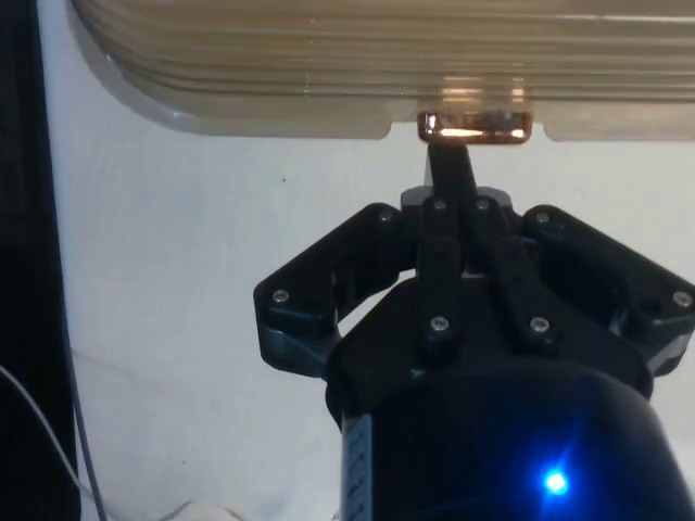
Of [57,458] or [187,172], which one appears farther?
[57,458]

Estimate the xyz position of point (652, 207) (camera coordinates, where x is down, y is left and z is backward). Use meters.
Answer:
(-0.053, -0.247, -0.544)

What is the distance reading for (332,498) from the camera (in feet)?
2.667

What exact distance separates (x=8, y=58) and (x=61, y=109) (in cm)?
5.3

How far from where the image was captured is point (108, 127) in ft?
1.643

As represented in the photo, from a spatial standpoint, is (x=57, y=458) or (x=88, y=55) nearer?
(x=88, y=55)

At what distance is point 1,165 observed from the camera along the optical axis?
505mm

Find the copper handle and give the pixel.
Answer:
(475, 126)

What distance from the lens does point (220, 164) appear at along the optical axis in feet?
1.704

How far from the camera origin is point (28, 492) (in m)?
0.805

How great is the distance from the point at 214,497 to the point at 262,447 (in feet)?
0.392

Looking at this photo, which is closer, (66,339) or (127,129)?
(127,129)

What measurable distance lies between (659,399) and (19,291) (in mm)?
637

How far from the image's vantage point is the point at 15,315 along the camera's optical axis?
61.7 centimetres

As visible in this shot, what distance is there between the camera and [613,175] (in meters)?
0.525

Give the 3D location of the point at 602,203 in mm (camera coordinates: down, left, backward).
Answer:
(-56, -206, -541)

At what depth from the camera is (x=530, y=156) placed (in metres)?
0.513

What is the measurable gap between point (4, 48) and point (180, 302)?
25.5cm
